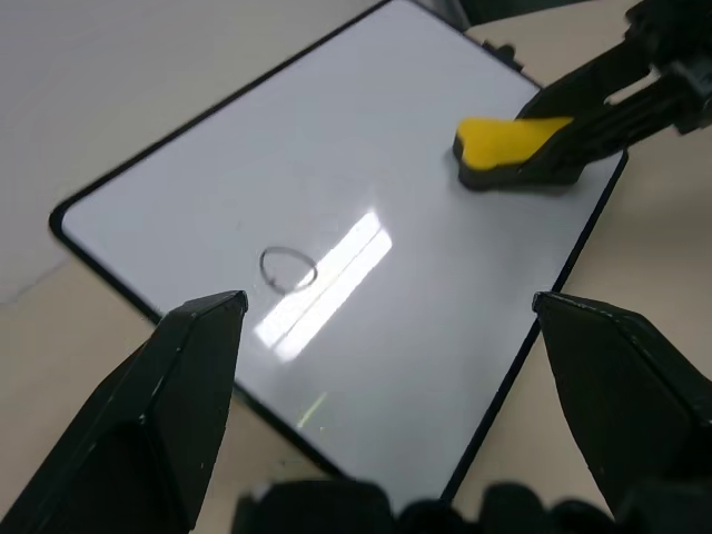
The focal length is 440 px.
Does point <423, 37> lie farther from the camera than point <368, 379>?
Yes.
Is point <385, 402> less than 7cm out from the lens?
No.
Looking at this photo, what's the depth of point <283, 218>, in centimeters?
I'd say 20cm.
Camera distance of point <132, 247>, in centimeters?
Depth: 18cm.
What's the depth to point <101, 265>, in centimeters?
17cm or so.
